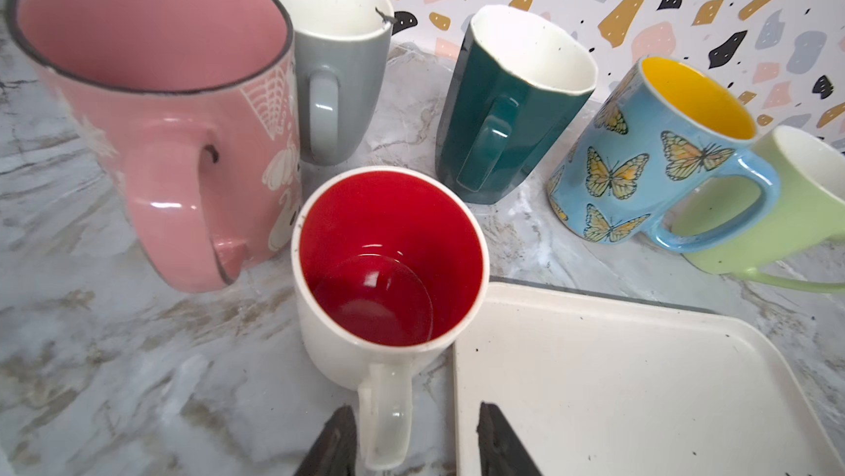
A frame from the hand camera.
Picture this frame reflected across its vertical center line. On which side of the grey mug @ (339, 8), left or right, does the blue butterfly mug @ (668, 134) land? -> Left
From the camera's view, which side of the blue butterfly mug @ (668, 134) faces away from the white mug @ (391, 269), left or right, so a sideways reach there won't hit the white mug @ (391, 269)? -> Right
